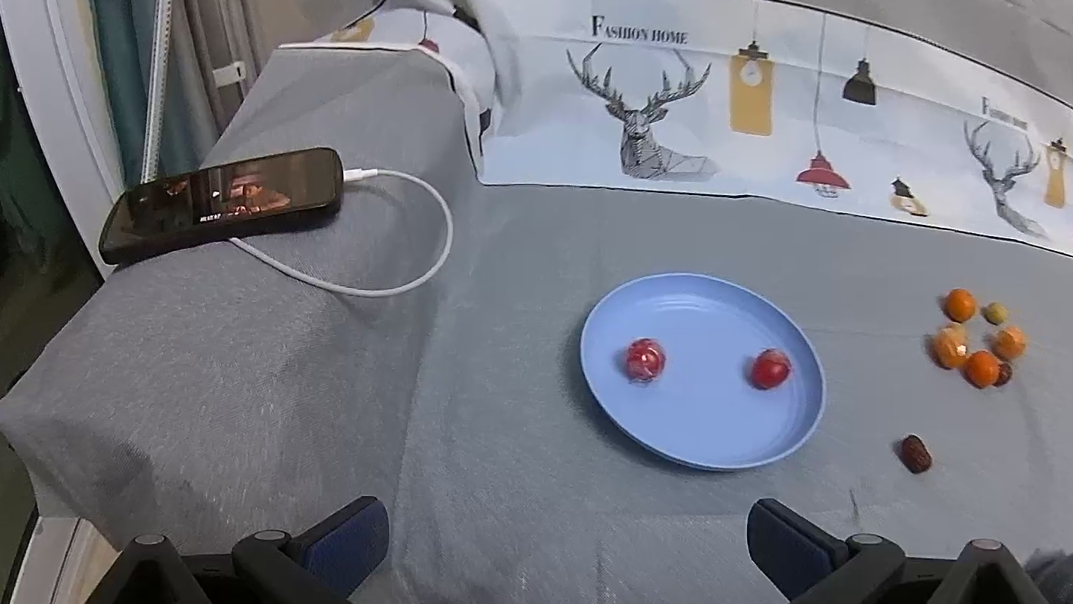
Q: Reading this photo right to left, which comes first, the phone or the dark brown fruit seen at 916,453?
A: The dark brown fruit
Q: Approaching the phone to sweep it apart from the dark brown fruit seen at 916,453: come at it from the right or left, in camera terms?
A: Right
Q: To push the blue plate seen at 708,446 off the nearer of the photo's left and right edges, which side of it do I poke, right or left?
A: Left
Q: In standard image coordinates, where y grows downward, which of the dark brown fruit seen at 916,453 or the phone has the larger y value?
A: The dark brown fruit
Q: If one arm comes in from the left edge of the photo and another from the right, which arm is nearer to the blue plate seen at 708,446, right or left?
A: Right
